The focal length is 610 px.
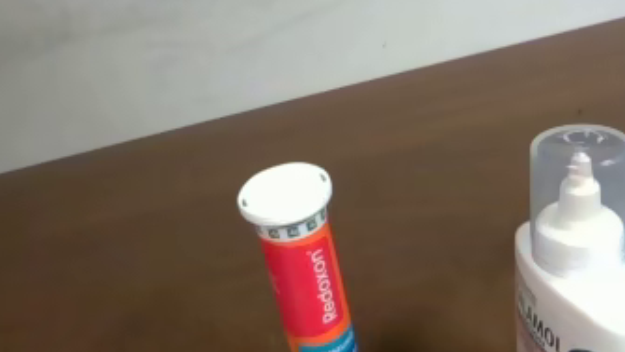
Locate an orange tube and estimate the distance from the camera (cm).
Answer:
[310, 330], 23.8 cm

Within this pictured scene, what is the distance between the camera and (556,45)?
2.016 feet

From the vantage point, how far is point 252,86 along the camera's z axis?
24.76 inches

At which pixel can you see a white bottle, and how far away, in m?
[584,300], 0.206 m

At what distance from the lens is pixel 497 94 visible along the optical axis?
1.801ft

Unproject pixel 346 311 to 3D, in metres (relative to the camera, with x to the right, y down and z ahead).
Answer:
(0.013, 0.055, 0.245)

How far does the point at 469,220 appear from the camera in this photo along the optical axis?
1.320 ft

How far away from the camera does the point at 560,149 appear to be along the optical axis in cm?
20.9

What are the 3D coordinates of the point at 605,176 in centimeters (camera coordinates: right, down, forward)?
(9.7, 0.0, 20.8)

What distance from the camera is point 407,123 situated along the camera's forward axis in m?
0.535

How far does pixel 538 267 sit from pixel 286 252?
0.089 m

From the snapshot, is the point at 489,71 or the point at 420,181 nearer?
the point at 420,181

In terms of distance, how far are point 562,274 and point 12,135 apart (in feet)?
1.894

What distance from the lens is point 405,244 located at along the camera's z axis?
0.394 m

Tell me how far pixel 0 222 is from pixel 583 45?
1.881 ft

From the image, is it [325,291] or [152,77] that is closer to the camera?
[325,291]

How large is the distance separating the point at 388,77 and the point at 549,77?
15.4 centimetres

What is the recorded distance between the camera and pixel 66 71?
596mm

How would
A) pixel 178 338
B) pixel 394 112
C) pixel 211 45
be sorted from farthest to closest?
pixel 211 45, pixel 394 112, pixel 178 338
